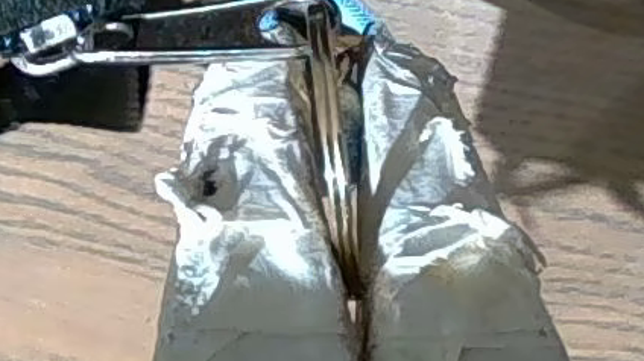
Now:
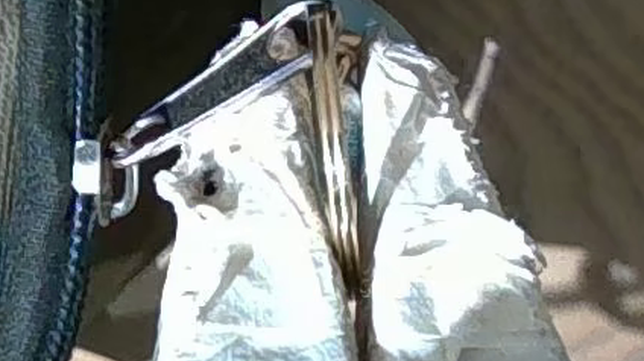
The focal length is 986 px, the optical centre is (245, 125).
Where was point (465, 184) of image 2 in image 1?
on the gripper
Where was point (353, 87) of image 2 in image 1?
on the gripper
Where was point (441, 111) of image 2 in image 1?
on the gripper
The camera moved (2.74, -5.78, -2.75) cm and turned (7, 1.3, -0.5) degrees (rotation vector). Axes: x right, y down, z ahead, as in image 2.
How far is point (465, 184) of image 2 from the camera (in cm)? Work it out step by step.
Match in image 1: it moves with the camera, so can't triangulate
Depth by eye ≈ 8.7 cm
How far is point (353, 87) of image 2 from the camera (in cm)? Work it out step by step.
Match in image 1: it moves with the camera, so can't triangulate
Depth by eye ≈ 9.8 cm
